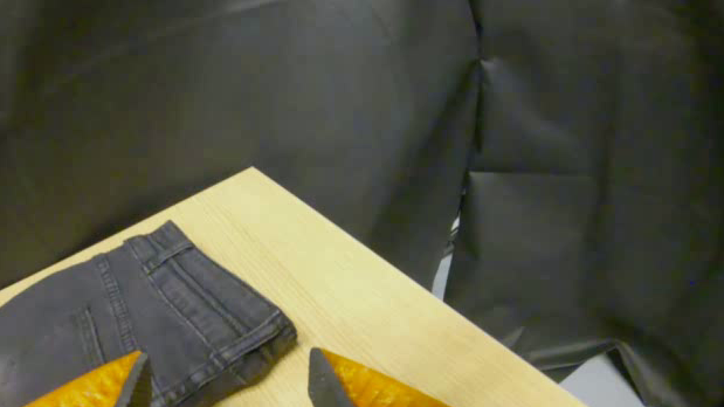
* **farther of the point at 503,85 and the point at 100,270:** The point at 503,85.
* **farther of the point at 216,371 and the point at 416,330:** The point at 416,330.
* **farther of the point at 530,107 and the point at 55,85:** The point at 530,107.
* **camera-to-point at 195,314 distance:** 20 centimeters.
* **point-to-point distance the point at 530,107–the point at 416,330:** 49 centimeters.
